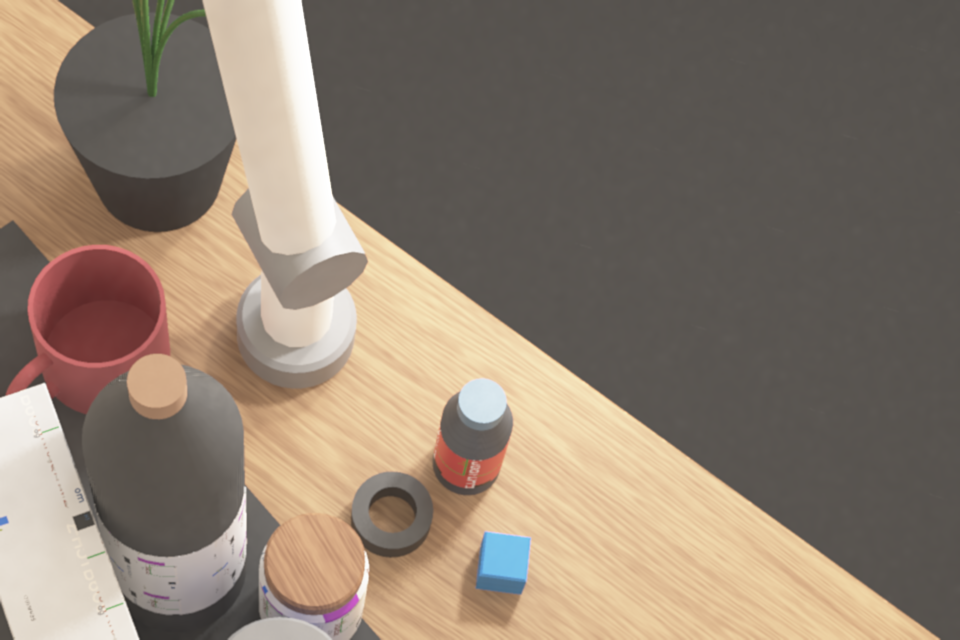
What's the front-to-back distance from the bottle at 169,491 to the block at 503,563, relative to the camera (feet)? Answer: The block at 503,563 sits 0.8 ft further back.
In this picture, how far from the camera is the mug at 93,322 (feet)? Answer: About 4.6 ft.
I need to know: is the point at 377,533 over 2 ft from the camera? Answer: yes
Given 9 ft, is the point at 260,638 nearer the camera than that? Answer: yes
Could you tell me how far apart the block at 503,563 and the point at 260,638 really are (feet)? Answer: The distance is about 0.7 ft.
